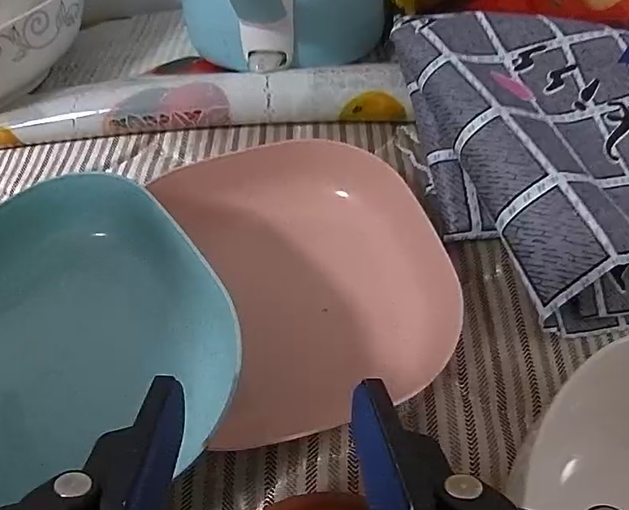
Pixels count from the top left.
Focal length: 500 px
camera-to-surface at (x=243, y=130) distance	0.296 metres
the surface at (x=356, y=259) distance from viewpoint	0.240 metres
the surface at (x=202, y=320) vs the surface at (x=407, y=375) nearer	the surface at (x=202, y=320)
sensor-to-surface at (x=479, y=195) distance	0.214 metres
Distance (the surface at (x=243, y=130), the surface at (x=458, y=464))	0.220 metres
